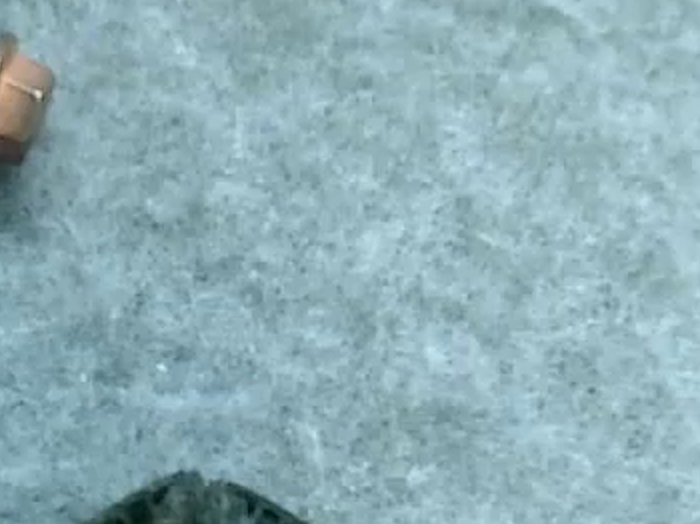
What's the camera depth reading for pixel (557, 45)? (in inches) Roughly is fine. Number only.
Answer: 6
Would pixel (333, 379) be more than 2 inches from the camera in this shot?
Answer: Yes.
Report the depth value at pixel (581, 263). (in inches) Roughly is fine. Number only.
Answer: 6
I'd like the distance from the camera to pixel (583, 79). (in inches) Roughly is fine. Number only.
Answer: 6
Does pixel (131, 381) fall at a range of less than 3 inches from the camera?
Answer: No.
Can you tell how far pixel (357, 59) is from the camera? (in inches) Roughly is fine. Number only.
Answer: 6
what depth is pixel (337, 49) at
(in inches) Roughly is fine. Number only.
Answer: 6
